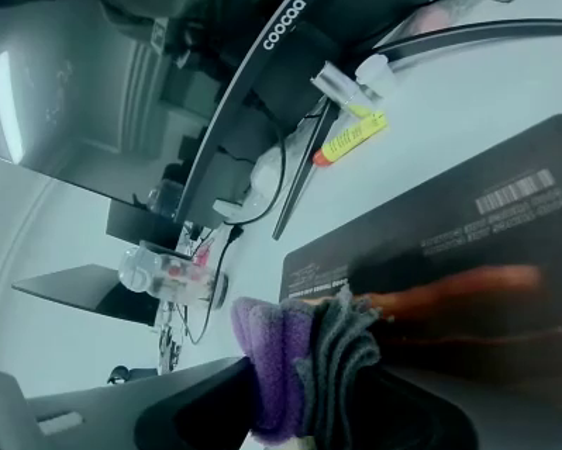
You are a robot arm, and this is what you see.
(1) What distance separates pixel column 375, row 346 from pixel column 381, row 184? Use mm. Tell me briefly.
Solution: roughly 108 millimeters
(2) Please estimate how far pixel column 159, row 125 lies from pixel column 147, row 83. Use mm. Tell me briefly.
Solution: Around 46 millimeters.
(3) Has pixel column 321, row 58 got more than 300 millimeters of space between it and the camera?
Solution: No.
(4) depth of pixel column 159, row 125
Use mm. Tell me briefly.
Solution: I'd say 201 millimeters.
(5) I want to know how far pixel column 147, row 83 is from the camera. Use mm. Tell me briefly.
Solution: I'd estimate 163 millimeters.
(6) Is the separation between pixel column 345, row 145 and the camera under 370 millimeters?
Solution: Yes.
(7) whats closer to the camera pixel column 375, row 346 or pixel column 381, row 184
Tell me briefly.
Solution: Pixel column 375, row 346 is the nearer one.
